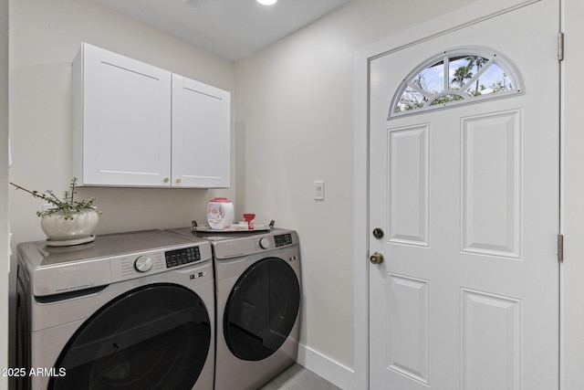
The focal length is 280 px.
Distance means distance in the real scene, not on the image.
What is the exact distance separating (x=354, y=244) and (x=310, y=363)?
0.94m

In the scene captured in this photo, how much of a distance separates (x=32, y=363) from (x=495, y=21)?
89.5 inches

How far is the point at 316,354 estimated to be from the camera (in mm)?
1915

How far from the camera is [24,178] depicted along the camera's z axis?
1.54 metres

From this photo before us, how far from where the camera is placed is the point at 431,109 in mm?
1416

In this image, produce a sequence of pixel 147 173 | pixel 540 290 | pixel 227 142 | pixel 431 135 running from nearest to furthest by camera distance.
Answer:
pixel 540 290 → pixel 431 135 → pixel 147 173 → pixel 227 142

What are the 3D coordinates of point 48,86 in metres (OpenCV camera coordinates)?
(-1.41, -0.63, 1.61)

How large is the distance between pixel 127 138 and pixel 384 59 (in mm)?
1558

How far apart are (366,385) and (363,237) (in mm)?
879

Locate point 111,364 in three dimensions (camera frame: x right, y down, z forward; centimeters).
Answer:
(-75, 71, 116)

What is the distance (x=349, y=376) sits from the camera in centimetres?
173

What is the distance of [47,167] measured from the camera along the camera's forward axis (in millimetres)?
1613

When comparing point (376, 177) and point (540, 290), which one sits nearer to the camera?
point (540, 290)

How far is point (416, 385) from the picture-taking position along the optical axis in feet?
4.83

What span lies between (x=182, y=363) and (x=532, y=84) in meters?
2.00

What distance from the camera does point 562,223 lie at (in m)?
1.09

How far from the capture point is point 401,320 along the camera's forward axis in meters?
1.52

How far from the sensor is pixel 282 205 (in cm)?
214

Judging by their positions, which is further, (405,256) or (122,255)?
(405,256)

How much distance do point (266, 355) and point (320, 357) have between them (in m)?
0.38

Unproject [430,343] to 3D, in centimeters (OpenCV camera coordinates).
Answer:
(71, 76, 143)

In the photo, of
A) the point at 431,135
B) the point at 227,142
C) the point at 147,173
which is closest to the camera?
the point at 431,135

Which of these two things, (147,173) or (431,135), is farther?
(147,173)
